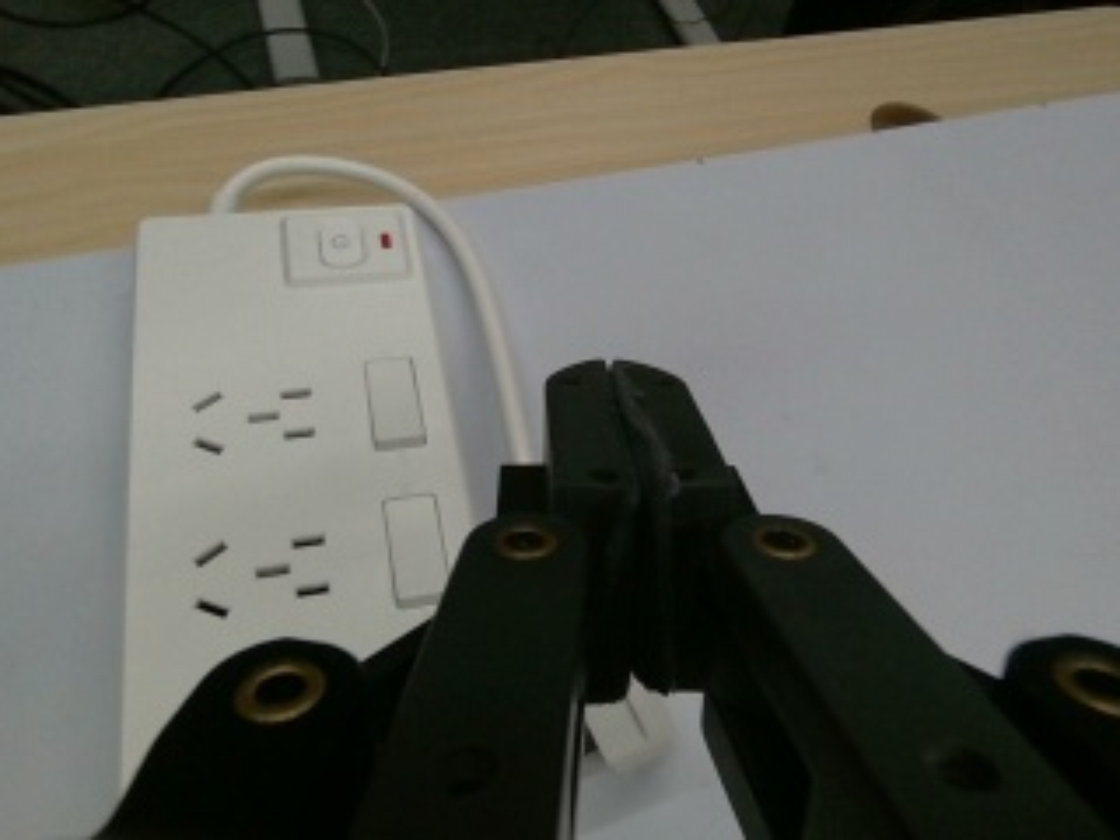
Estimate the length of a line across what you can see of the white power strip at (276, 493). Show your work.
Real size ≈ 8.6 cm
Edge pixels: (131, 493), (467, 493)
Apparent size = 467 − 131 = 336 px
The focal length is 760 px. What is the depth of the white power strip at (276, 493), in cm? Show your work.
Distance = focal length × real size / apparent size = 760 × 8.6 / 336 = 19.5 cm
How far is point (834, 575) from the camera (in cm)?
7.1
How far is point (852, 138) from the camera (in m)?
0.353
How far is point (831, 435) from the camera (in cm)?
26.7
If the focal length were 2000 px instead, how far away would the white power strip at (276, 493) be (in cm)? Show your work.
Distance = focal length × real size / apparent size = 2000 × 8.6 / 336 = 51.2 cm
